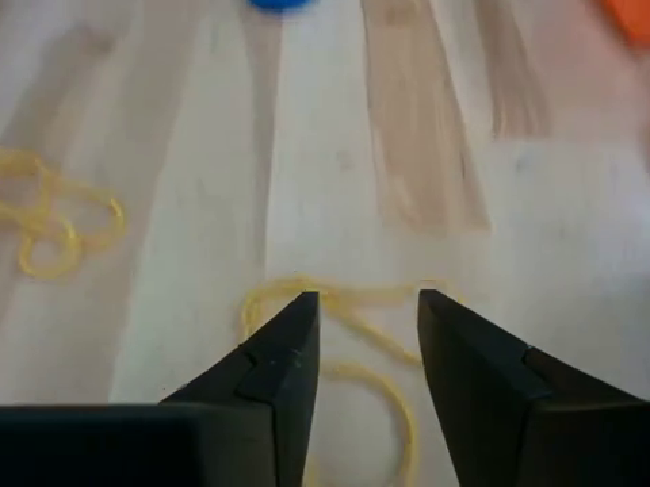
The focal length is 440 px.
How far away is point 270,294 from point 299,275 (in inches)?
0.50

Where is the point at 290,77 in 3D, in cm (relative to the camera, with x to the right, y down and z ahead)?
(-1.7, -8.3, 22.3)

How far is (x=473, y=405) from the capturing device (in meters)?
0.075

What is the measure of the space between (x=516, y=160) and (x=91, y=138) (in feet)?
0.624

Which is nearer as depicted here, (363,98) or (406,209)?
(406,209)

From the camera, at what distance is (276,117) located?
207mm

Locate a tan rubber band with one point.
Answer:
(362, 372)

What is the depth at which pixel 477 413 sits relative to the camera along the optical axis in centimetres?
7.4

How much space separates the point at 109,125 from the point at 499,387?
206 millimetres

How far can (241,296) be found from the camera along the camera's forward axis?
158 mm

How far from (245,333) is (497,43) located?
20.1cm

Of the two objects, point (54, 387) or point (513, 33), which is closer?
point (54, 387)

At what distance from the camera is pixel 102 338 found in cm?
15.1

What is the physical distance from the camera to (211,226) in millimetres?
175

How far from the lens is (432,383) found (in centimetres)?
9.5

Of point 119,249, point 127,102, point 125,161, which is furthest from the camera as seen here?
point 127,102

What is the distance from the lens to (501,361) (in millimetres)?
69

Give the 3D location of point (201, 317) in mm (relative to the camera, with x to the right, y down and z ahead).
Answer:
(-43, 25, 154)
